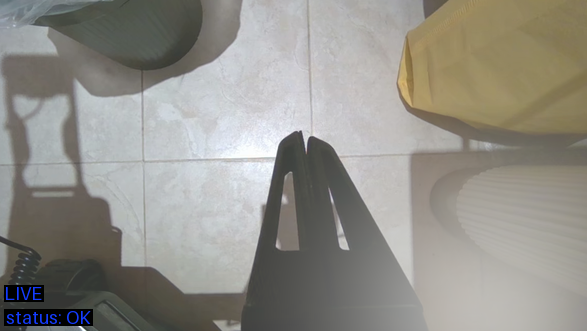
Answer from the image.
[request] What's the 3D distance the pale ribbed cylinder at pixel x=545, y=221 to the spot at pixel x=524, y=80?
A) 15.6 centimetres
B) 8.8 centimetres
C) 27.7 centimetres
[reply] A
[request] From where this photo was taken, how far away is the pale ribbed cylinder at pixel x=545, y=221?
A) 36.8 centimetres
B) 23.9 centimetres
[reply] A
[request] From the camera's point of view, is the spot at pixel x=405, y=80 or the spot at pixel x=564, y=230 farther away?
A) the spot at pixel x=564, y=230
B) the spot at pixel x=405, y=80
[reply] B
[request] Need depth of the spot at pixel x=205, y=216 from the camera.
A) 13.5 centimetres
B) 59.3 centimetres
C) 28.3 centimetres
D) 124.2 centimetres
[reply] B
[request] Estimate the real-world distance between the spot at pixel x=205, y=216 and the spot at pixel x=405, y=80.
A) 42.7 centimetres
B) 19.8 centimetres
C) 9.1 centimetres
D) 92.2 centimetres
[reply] A
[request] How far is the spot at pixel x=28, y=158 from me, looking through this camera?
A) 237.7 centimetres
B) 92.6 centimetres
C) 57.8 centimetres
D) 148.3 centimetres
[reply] C
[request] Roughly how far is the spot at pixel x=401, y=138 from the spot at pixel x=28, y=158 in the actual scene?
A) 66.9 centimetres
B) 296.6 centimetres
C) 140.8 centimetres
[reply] A
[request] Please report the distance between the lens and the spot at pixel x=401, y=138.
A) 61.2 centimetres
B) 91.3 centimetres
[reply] A
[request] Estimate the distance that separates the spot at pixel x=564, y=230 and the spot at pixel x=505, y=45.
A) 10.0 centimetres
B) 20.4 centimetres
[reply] B
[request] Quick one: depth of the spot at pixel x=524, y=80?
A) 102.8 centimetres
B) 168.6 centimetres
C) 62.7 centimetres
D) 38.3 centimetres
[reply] D
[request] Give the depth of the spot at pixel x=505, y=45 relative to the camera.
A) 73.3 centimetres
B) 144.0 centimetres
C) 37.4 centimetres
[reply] C
